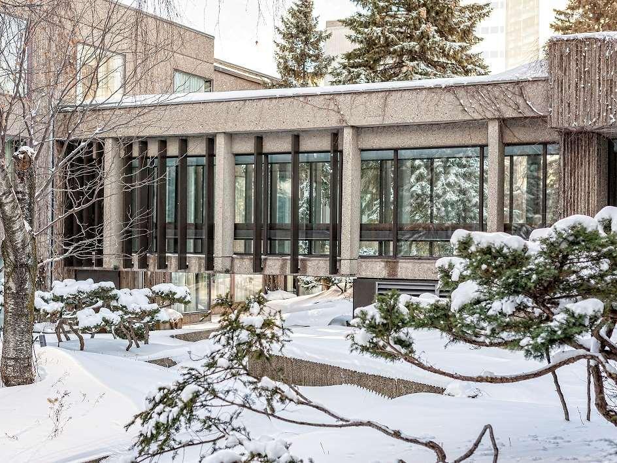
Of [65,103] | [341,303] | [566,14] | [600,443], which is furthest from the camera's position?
[566,14]

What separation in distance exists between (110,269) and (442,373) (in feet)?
49.9

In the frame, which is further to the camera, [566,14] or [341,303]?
[566,14]

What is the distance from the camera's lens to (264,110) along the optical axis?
16.8 m

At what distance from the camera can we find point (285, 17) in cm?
3336

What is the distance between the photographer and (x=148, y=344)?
616 inches

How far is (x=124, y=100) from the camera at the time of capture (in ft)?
56.2

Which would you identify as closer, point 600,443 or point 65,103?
point 600,443

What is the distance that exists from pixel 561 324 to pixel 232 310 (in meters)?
2.20

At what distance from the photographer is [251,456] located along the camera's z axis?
4121mm

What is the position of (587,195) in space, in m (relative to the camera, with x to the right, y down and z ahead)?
(5.33, -0.69, 13.12)

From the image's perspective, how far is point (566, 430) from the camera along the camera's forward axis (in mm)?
6277

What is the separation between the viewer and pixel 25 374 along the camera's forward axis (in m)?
8.38

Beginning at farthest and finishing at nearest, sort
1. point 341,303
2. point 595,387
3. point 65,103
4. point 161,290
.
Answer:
point 341,303
point 161,290
point 65,103
point 595,387

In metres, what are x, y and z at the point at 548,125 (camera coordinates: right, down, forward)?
(4.52, -2.01, 12.98)

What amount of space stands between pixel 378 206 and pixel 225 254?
13.5ft

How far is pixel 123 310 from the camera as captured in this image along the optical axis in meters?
14.2

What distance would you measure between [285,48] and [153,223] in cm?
1690

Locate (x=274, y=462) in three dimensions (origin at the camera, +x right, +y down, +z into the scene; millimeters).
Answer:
(-200, 1375, 4072)

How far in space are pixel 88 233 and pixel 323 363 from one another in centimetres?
1014

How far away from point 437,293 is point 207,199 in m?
6.86

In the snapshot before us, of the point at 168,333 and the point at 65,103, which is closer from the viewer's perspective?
the point at 65,103

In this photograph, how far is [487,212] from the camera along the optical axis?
1527 cm
